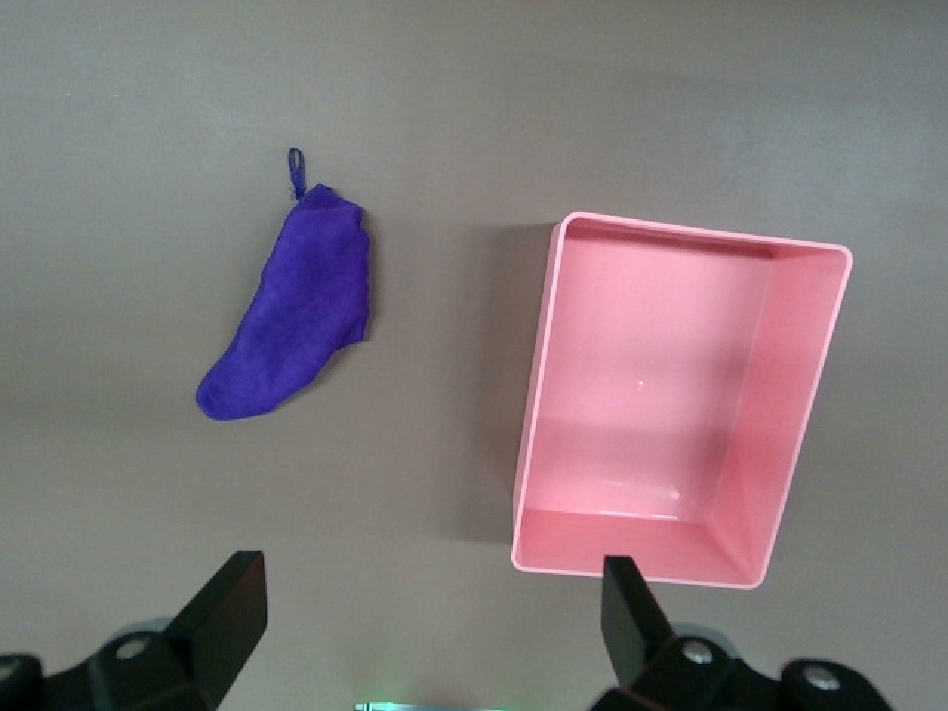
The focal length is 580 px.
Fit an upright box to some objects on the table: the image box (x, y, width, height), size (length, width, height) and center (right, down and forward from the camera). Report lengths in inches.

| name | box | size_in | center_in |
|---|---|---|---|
| purple cloth | [196, 185, 174, 236] | [10.0, 4.1, 2.0] | [-6.6, -1.0, 21.2] |

